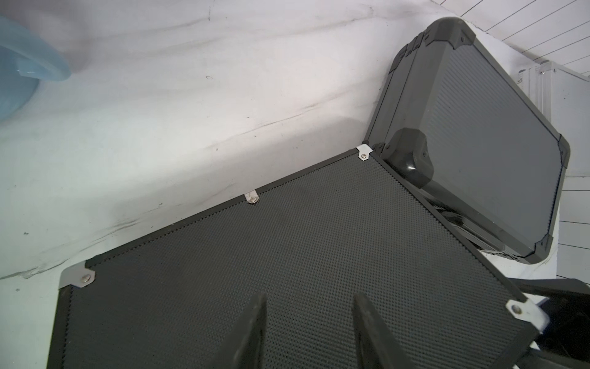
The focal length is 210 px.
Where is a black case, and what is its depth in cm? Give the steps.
Position in the image: (339, 232)
Edges: (90, 259), (485, 259)
Size in pixels = 485 - 90 = 395 px
Actual size ≈ 31.1 cm
Distance = focal length · actual size / size in pixels = 210 · 31.1 / 395 = 16.5 cm
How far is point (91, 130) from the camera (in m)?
0.204
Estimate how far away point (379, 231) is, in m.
0.173
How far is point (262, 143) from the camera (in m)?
0.265
